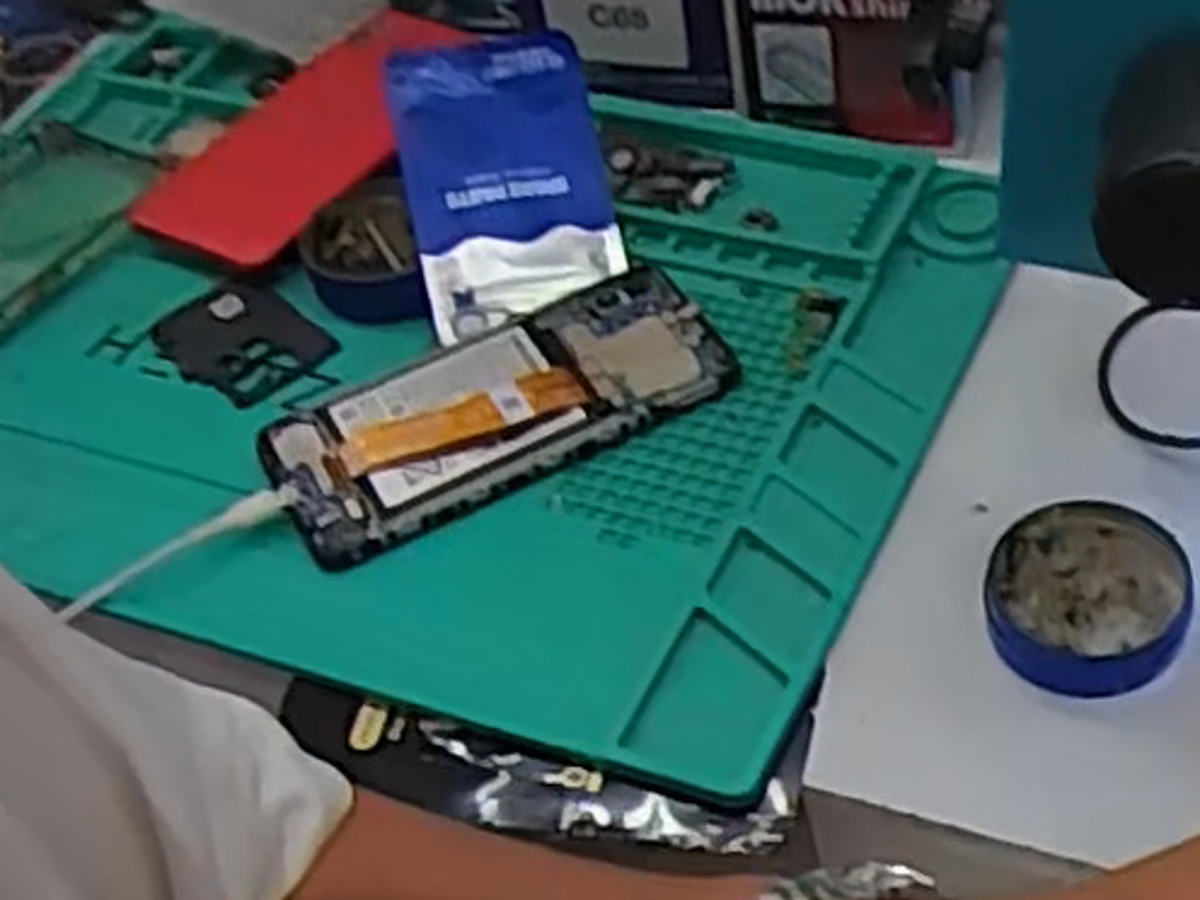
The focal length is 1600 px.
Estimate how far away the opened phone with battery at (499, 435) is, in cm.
56.7
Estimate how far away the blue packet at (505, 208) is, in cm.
62.0
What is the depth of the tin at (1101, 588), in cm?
49.5
